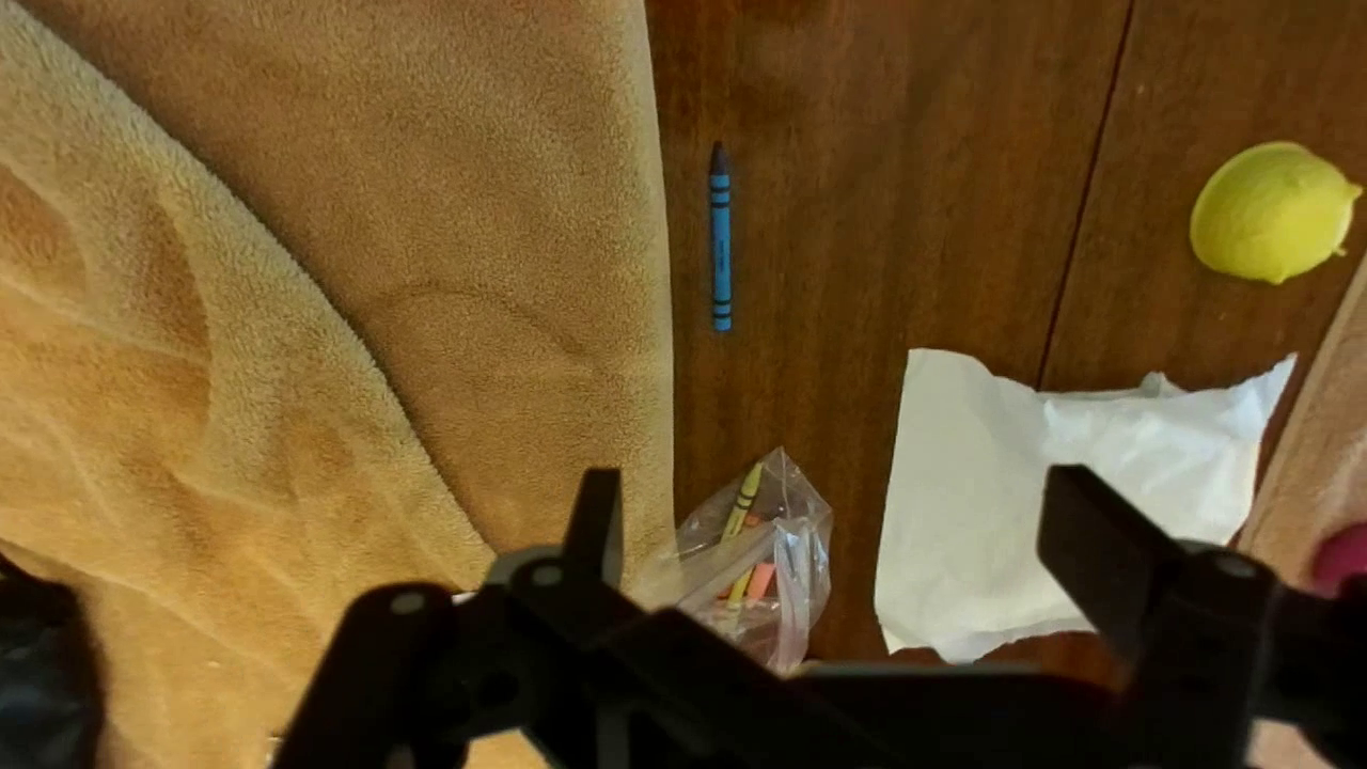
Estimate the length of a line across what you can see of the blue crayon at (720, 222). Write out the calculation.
True span ~ 8.5 cm
Edge pixels: (719, 143), (722, 331)
Span in the image = sqrt((722 - 719)**2 + (331 - 143)**2) = 188 px
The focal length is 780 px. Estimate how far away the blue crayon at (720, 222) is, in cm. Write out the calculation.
Depth = focal length * true span / span in the image = 780 * 8.5 / 188 = 35.3 cm
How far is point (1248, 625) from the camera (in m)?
0.095
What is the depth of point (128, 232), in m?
0.300
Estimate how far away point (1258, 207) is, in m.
0.337
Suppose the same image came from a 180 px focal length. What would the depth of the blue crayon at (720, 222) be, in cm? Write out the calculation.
Depth = focal length * true span / span in the image = 180 * 8.5 / 188 = 8.1 cm
